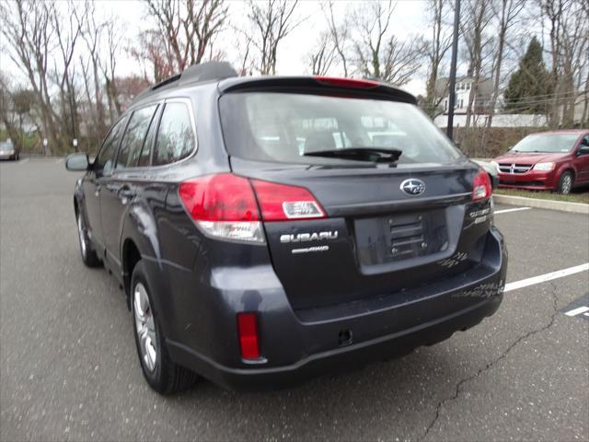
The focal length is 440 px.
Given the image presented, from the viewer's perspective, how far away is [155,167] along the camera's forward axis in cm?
246

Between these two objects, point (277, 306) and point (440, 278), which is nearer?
point (277, 306)

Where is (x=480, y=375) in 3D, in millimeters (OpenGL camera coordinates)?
(1142, -945, -2695)

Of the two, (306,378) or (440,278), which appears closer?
(306,378)

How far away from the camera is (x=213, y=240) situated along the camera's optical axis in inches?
70.4

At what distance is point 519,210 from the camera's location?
8422mm

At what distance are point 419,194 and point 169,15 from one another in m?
27.2

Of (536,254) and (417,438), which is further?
(536,254)

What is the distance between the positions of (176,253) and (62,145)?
48.5 metres

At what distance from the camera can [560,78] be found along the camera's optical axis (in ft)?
73.5

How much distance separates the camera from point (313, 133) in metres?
2.15

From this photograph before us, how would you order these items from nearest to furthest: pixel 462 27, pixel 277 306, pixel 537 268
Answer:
1. pixel 277 306
2. pixel 537 268
3. pixel 462 27

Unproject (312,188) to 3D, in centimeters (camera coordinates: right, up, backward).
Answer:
(8, 14, -184)

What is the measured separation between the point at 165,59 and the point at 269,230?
28.2 meters

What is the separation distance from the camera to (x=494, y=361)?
112 inches

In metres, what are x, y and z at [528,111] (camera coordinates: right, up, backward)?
(13.99, 6.51, -26.27)

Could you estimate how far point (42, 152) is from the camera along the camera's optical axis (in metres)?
44.6

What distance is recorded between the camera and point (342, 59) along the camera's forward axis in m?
33.0

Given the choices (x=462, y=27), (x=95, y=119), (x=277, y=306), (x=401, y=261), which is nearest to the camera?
(x=277, y=306)

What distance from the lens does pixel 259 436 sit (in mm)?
2158

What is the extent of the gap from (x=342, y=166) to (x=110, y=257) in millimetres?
2265

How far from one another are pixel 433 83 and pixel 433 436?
29.2m

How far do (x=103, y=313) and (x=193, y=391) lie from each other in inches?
60.7
